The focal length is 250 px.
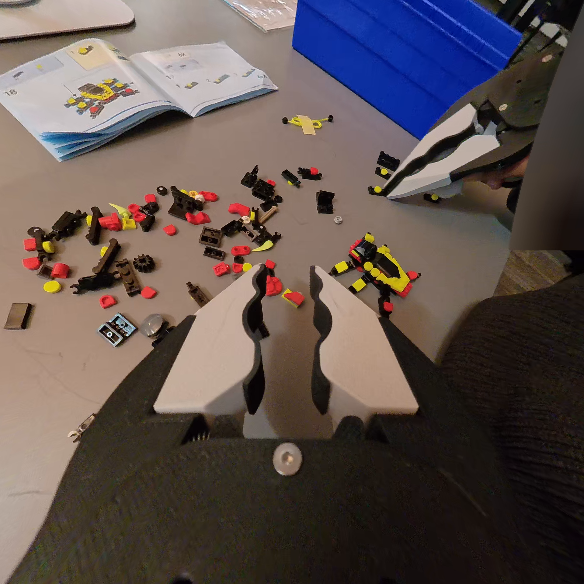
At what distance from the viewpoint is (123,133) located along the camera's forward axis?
0.23 meters

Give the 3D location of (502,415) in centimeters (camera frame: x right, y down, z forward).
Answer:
(13.7, 8.1, 16.0)

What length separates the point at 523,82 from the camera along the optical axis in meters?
0.21

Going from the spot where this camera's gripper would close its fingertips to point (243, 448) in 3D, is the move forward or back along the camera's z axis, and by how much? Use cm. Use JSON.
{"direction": "back", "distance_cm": 10.1}

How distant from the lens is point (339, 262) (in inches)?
9.16

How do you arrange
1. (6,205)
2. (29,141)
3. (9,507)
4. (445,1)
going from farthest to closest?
(445,1) → (29,141) → (6,205) → (9,507)

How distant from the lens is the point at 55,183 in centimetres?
18.8

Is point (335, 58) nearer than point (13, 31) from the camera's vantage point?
No

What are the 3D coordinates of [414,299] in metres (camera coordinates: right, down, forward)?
(0.120, 0.007, 0.239)

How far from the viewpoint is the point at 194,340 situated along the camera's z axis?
83mm

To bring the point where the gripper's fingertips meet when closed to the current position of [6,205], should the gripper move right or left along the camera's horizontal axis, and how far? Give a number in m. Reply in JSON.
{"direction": "left", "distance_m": 0.200}

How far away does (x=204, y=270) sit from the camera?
7.59 inches

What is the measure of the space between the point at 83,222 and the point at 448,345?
320 mm

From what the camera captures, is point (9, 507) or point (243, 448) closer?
point (243, 448)

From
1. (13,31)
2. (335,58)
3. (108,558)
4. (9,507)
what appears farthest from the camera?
(335,58)

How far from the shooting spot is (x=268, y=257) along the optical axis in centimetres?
21.4

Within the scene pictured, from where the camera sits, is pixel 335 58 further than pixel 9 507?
Yes

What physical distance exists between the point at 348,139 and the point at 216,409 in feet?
1.16

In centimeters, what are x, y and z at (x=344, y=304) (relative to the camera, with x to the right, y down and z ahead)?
(2.2, 0.5, 10.2)

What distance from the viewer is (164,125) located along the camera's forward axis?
242 millimetres

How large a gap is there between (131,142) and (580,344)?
1.244ft

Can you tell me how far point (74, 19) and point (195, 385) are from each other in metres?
0.43

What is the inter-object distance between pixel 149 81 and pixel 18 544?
1.152ft

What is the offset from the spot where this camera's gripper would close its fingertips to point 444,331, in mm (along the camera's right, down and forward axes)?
(145, 52, 80)

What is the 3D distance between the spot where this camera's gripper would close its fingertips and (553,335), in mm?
191

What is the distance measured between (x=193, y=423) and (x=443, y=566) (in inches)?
2.11

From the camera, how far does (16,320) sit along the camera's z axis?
145 millimetres
